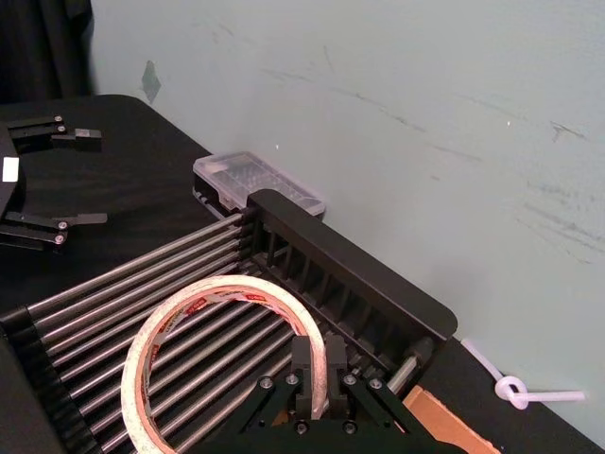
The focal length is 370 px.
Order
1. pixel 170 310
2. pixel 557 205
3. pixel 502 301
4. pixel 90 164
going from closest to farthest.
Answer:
1. pixel 170 310
2. pixel 557 205
3. pixel 502 301
4. pixel 90 164

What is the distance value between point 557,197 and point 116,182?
1.614 ft

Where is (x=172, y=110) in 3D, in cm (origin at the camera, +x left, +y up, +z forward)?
(23.3, 21.6, 65.4)

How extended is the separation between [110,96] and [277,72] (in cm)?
44.9

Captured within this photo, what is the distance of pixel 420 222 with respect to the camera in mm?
362

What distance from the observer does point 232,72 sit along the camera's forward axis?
19.51 inches

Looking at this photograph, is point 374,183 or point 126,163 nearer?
point 374,183

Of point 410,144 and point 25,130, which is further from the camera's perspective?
point 410,144

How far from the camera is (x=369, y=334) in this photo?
1.056ft

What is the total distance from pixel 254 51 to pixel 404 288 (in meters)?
0.337

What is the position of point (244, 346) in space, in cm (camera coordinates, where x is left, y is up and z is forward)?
(5.1, -9.6, 31.4)

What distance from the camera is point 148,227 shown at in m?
0.433

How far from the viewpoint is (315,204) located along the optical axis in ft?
1.433

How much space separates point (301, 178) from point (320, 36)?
0.162 m

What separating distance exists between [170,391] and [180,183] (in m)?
0.312

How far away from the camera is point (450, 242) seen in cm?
34.4

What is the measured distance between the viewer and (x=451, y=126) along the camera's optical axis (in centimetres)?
30.7

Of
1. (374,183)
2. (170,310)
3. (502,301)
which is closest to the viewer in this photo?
(170,310)

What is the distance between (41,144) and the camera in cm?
28.3

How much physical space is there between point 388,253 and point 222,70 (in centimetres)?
33.5

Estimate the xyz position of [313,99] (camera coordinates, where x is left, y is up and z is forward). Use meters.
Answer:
(-0.009, 0.146, 0.409)

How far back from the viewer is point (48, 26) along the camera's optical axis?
2.381 feet

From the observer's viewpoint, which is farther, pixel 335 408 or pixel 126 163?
pixel 126 163
